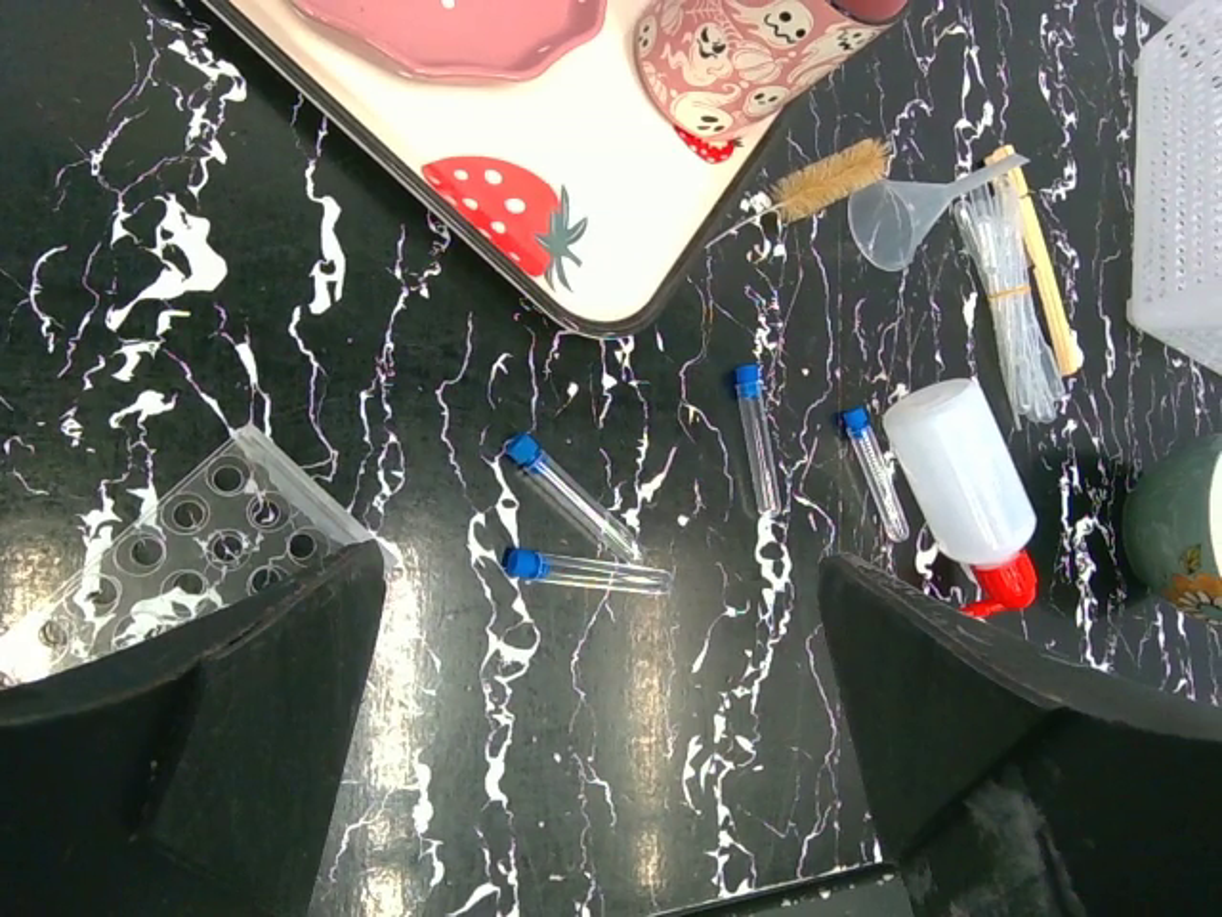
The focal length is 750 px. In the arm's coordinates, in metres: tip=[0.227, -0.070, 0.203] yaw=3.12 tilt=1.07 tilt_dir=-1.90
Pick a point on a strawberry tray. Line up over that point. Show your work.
Strawberry tray: pixel (562, 176)
Spot straight below the gripper: (390, 556)
Gap right in the image ≈ 0.074 m
Gap up in the image ≈ 0.190 m
Image right, in the arm's axes = (cos(yaw), sin(yaw)) = (cos(3.12), sin(3.12)) = (-1.000, 0.022)
Image up, in the arm's axes = (-sin(yaw), cos(yaw)) = (-0.022, -1.000)
Move = gap right * image right + gap up * image up = 0.074 * (-1.000, 0.022) + 0.190 * (-0.022, -1.000) = (-0.078, -0.188) m
New position = tip + move = (0.227, -0.070) + (-0.078, -0.188) = (0.149, -0.258) m
Distance to move = sqrt((-0.078)^2 + (-0.188)^2) = 0.204 m
Lined up before moving (within 0.02 m)? 0.204 >= 0.02, so no
